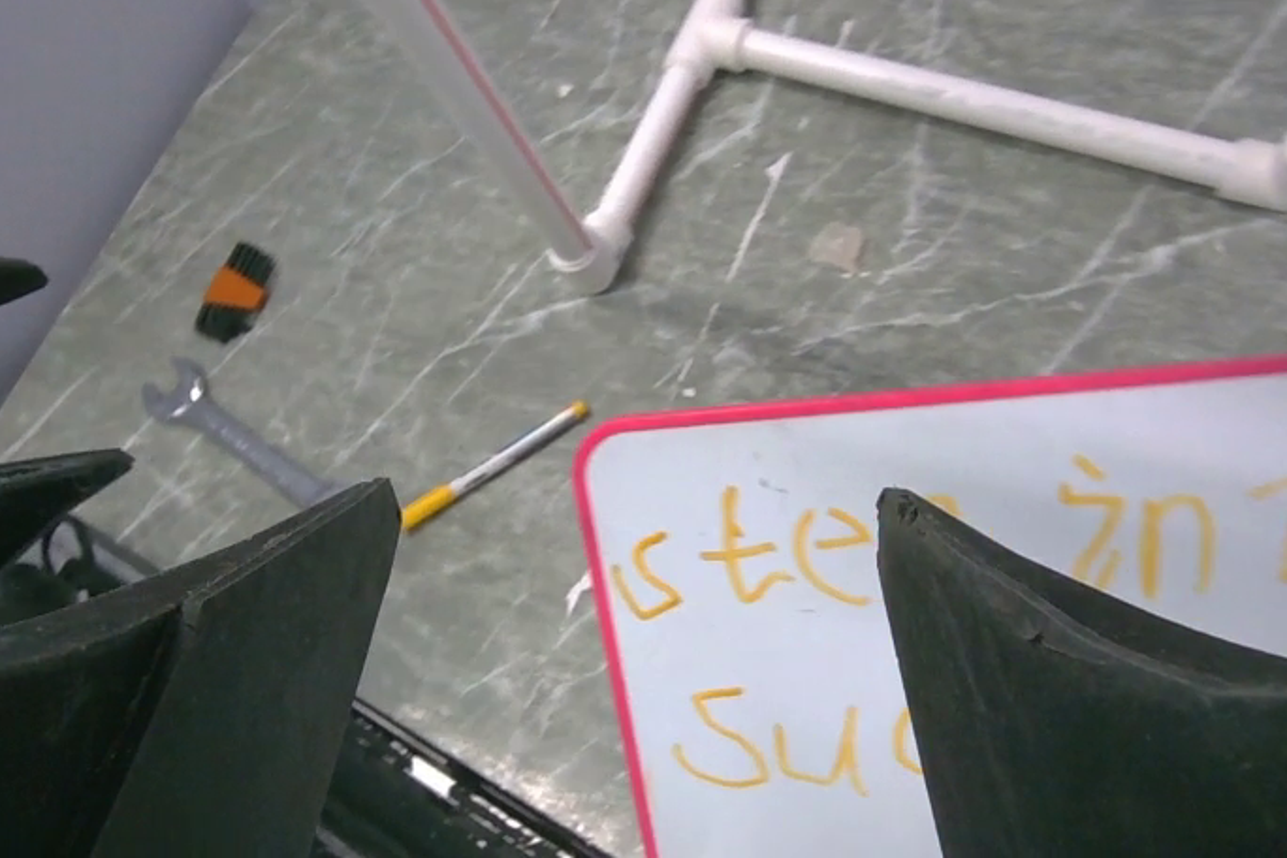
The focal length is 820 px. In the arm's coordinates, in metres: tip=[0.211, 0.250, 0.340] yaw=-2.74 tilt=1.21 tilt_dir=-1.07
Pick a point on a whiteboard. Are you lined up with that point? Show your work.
Whiteboard: pixel (1220, 486)
Going straight down, the gripper lands at: (778, 602)
Gap right in the image ~ 0.159 m
Gap up in the image ~ 0.034 m
Image right, in the arm's axes = (cos(yaw), sin(yaw)) = (cos(-2.74), sin(-2.74)) = (-0.920, -0.391)
Image up, in the arm's axes = (-sin(yaw), cos(yaw)) = (0.391, -0.920)
Move = gap right * image right + gap up * image up = 0.159 * (-0.920, -0.391) + 0.034 * (0.391, -0.920) = (-0.133, -0.093) m
Target = tip + move = (0.211, 0.250) + (-0.133, -0.093) = (0.078, 0.157) m
Length of the move = sqrt((-0.133)**2 + (-0.093)**2) = 0.162 m
Lined up (within 0.02 m)? 0.162 >= 0.02, so no
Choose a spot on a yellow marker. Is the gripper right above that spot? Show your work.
Yellow marker: pixel (433, 501)
Going straight down, the gripper lands at: (778, 602)
Gap right in the image ~ -0.232 m
Gap up in the image ~ 0.080 m
Image right, in the arm's axes = (cos(yaw), sin(yaw)) = (cos(-2.74), sin(-2.74)) = (-0.920, -0.391)
Image up, in the arm's axes = (-sin(yaw), cos(yaw)) = (0.391, -0.920)
Move = gap right * image right + gap up * image up = -0.232 * (-0.920, -0.391) + 0.080 * (0.391, -0.920) = (0.245, 0.017) m
Target = tip + move = (0.211, 0.250) + (0.245, 0.017) = (0.456, 0.267) m
Length of the move = sqrt(0.245**2 + 0.017**2) = 0.246 m
Lined up (within 0.02 m)? 0.246 >= 0.02, so no
